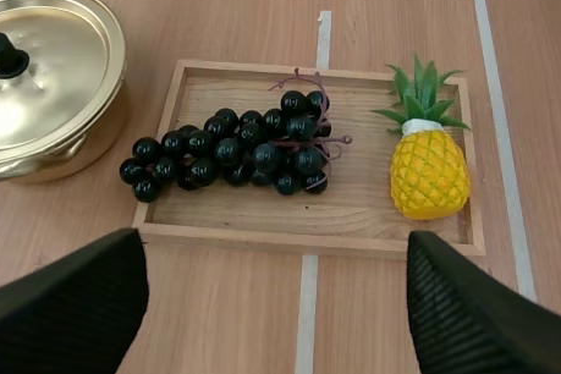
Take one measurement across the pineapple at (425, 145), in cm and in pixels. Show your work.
True span ≈ 10.8 cm
Edges: (413, 80), (440, 217)
Span in the image = √((440 − 413)² + (217 − 80)²) = 140 px
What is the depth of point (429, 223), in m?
0.373
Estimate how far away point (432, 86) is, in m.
0.369
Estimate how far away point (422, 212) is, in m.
0.340
